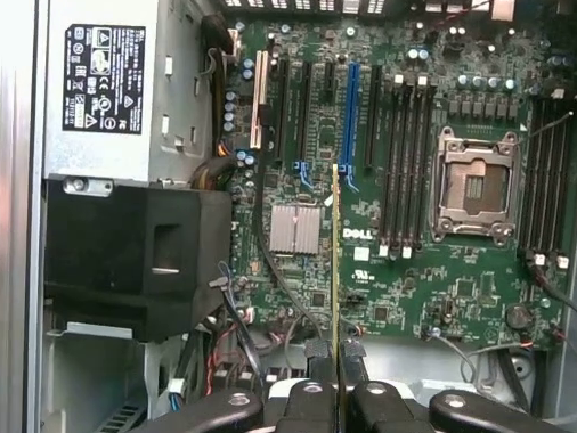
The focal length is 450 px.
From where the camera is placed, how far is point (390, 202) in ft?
1.32

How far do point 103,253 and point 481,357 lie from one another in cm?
35.0

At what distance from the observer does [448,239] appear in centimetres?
40.3

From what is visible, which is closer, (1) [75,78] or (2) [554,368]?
(1) [75,78]

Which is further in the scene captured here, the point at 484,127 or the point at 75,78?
the point at 484,127

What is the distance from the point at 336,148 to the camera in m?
0.41

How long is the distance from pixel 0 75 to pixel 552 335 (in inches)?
22.91

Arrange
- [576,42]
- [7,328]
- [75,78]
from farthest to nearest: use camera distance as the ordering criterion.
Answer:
[7,328] > [576,42] > [75,78]

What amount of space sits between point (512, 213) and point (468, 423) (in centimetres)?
34.7

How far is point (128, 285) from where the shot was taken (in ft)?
0.92

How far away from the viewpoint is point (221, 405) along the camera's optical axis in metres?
0.10

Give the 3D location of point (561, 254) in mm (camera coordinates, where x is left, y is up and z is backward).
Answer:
(-241, -34, -385)

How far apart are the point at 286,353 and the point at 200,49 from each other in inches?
10.85

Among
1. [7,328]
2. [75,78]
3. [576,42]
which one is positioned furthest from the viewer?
[7,328]

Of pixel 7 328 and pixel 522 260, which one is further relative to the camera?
pixel 7 328

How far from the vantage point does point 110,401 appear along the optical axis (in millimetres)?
403

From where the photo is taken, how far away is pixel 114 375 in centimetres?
40.7

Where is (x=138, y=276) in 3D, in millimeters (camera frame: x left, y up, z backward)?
(93, -37, -281)

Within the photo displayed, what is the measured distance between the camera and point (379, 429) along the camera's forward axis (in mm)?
88

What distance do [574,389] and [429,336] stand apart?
12.7cm

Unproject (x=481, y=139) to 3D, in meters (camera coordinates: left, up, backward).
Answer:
(-0.173, 0.069, -0.395)

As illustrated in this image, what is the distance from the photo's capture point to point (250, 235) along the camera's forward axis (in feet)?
1.38

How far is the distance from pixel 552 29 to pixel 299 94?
0.756 ft
